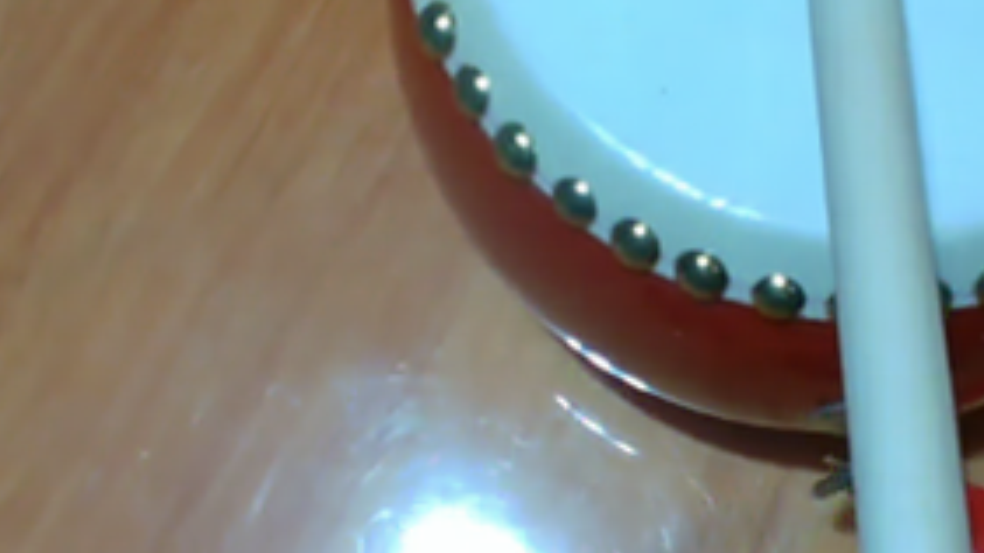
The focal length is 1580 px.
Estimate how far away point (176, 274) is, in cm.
38.2
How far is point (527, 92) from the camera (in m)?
0.271
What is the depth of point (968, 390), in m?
0.302
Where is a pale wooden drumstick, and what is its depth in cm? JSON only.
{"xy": [912, 526], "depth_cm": 18.8}
